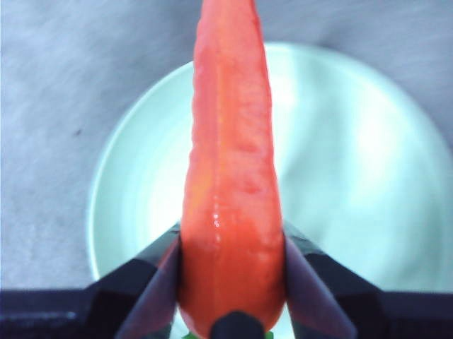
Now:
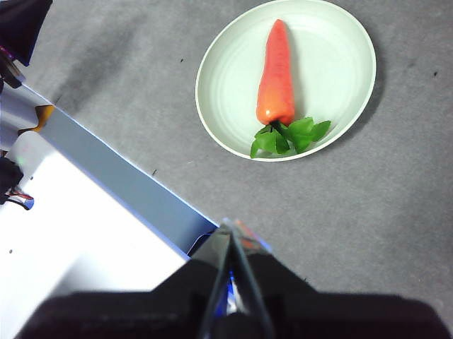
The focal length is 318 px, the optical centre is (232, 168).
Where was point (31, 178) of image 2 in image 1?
out of view
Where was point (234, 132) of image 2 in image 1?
hidden
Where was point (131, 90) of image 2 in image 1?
out of view
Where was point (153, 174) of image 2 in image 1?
out of view
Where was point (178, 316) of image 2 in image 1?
on the gripper
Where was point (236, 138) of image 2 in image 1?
hidden
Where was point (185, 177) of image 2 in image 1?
out of view
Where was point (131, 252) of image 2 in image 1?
out of view
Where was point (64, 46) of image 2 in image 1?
out of view
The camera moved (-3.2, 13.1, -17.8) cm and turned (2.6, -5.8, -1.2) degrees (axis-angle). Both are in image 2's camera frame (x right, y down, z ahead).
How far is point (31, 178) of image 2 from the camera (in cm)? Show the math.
Match in image 1: out of view, so can't triangulate
Depth ≈ 47.0 cm
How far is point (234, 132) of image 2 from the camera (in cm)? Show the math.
Match in image 1: hidden, so can't triangulate
Depth ≈ 37.4 cm
